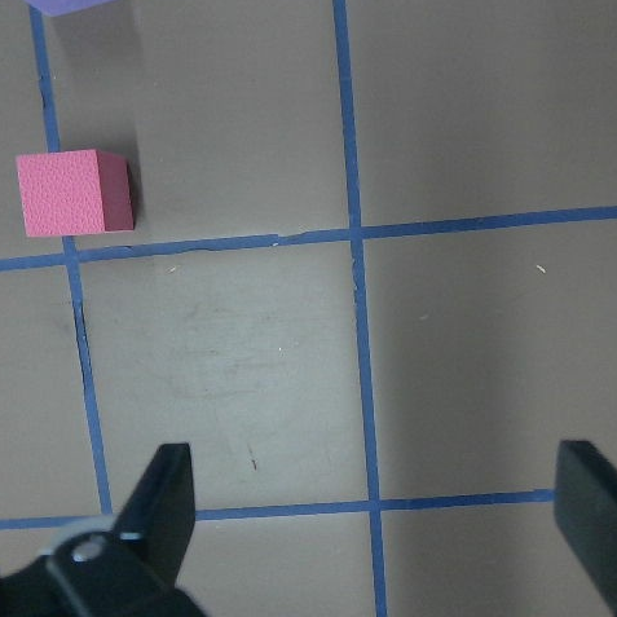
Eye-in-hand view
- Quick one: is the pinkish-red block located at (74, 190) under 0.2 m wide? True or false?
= True
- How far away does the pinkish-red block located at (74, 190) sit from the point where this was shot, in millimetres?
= 443
